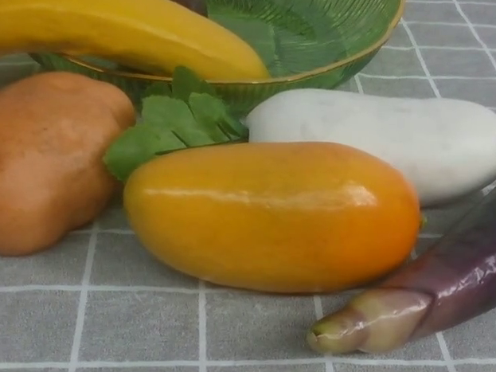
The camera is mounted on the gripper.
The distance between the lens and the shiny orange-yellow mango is 26.6 cm.
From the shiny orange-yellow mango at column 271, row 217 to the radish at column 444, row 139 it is 10.2 cm.
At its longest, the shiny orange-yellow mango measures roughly 11.3 cm.
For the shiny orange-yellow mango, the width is 5.9 cm.
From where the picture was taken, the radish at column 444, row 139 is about 31.9 cm away.
